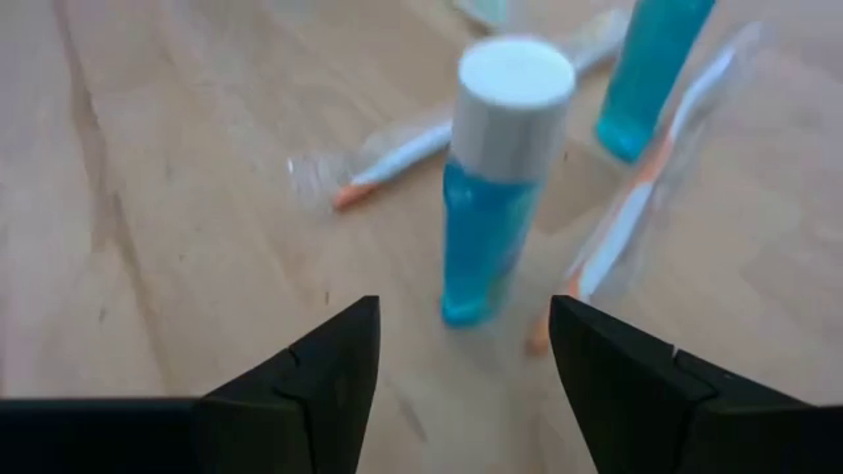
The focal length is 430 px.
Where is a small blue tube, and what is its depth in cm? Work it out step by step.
Position in the image: (668, 20)
Edges: (620, 57), (674, 83)
Apparent span = √((674 - 620)² + (83 - 57)²) = 60 px
Physical span ≈ 2.2 cm
Distance from the camera = focal length · physical span / apparent span = 430 · 2.2 / 60 = 15.8 cm
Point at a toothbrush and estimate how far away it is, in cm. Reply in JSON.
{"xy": [596, 44], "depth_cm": 23.5}
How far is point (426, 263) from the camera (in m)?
0.161
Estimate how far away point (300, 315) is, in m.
0.151
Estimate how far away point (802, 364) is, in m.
0.137
